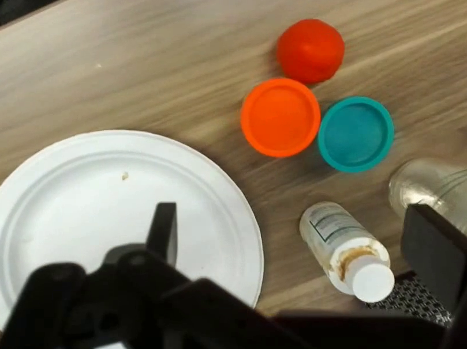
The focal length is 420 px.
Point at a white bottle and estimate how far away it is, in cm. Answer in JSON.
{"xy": [352, 255], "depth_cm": 27.2}
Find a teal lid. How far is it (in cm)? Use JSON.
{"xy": [357, 129], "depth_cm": 28.1}
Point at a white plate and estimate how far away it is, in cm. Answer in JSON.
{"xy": [73, 205], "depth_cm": 33.0}
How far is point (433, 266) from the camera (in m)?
0.139
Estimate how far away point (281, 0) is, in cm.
30.6
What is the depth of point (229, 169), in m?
0.335
